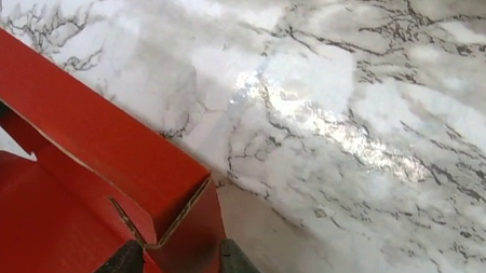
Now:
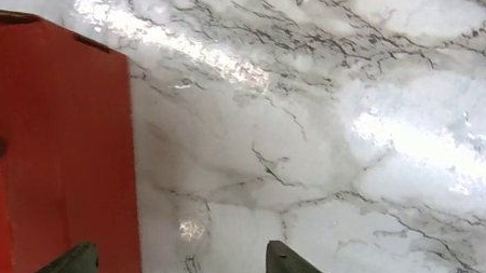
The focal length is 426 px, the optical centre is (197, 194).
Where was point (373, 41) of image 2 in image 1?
out of view
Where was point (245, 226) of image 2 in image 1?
out of view
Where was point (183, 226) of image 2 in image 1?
out of view
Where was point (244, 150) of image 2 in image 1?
out of view
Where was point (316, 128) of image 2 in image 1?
out of view
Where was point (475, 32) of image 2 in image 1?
out of view
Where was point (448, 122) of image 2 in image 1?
out of view
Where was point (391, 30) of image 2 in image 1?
out of view
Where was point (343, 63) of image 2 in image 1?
out of view
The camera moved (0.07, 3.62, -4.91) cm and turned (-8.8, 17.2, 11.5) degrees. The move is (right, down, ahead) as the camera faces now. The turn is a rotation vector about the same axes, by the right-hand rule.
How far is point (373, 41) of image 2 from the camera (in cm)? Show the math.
In image 1: out of view, so can't triangulate
Depth by eye ≈ 20.5 cm
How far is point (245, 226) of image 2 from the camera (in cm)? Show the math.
In image 1: out of view, so can't triangulate
Depth by eye ≈ 23.0 cm
